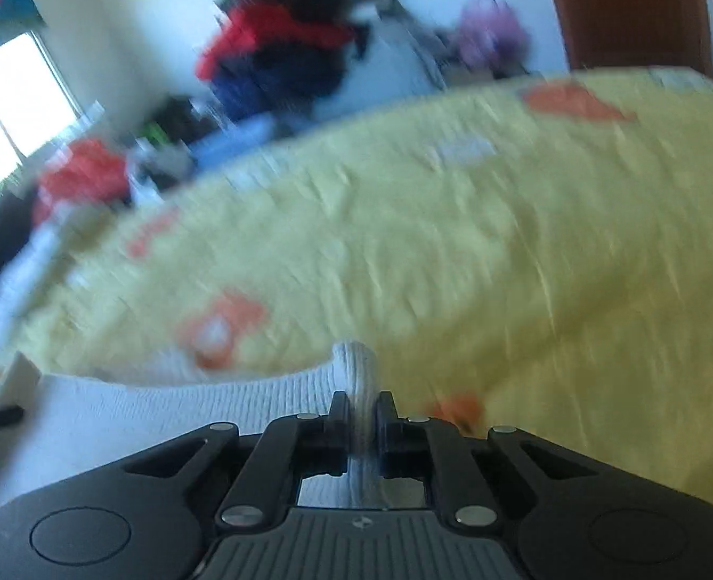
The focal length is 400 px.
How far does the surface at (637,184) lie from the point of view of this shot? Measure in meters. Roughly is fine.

Approx. 0.22 meters.

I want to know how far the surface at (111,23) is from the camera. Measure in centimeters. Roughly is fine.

Approx. 197 centimeters.

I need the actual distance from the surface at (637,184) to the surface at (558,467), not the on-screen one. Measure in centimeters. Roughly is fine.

Approx. 24 centimeters.

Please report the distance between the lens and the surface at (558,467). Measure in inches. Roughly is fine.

Approx. 3 inches.

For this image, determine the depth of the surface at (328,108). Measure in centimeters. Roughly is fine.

Approx. 152 centimeters.

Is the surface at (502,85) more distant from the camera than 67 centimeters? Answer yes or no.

No.

